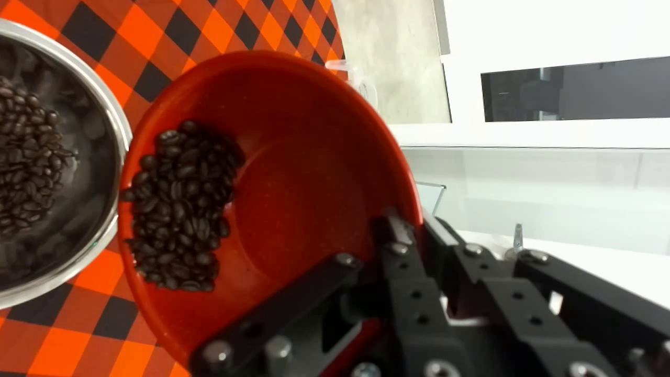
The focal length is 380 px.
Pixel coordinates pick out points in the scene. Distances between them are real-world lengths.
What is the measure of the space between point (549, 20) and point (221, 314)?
131.18 inches

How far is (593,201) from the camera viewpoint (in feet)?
5.011

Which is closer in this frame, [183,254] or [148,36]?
[183,254]

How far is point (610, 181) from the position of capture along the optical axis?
1.549 m

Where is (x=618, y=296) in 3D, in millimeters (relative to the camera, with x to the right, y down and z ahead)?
(77, 29, 105)

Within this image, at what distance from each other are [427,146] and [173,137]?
1810mm

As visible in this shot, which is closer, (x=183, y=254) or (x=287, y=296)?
(x=287, y=296)

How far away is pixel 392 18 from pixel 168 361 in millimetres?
2610

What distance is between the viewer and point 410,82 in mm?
2901

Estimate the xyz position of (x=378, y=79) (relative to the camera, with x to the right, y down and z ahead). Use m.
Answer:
(0.282, -0.706, 2.484)

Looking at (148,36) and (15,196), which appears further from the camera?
(148,36)

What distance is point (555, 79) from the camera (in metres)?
3.216

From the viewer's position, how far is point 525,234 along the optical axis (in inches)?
59.19

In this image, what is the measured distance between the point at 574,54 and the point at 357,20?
5.940 feet

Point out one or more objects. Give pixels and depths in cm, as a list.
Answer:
- silver bowl [102,89]: 31.4 cm
- red bowl [303,210]: 21.5 cm

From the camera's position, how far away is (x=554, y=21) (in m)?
2.801

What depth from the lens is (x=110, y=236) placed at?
33.4 cm

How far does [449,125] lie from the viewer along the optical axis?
1.963m
